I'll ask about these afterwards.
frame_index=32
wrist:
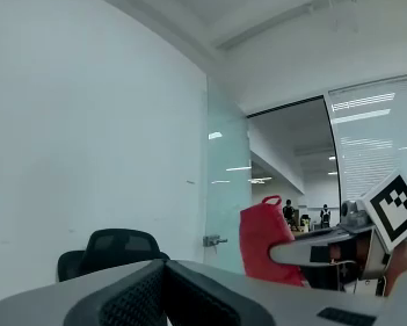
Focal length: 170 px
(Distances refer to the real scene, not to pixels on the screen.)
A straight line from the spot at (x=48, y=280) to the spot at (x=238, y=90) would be 101.6 inches long.
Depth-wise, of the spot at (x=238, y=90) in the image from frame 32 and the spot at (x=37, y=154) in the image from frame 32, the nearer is the spot at (x=37, y=154) in the image from frame 32.
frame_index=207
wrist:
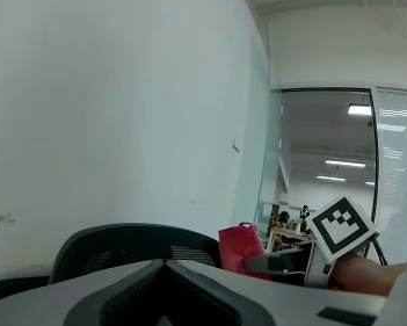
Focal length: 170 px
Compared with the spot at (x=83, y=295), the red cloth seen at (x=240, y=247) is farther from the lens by 8.8 inches.
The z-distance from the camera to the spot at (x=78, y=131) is 9.3 inches.
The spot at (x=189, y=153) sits 20.3 inches from the camera.
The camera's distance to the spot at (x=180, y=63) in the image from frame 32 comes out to 56.3 inches.
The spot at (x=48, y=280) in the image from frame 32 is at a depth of 17.5 inches.
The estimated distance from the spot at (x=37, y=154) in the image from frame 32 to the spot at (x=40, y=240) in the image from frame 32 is 14.5 inches.
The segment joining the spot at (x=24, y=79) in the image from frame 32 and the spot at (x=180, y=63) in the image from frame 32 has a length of 47.6 inches.
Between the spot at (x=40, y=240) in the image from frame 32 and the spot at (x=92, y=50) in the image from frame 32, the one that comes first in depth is the spot at (x=40, y=240) in the image from frame 32.
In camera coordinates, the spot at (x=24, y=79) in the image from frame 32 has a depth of 19.3 inches.
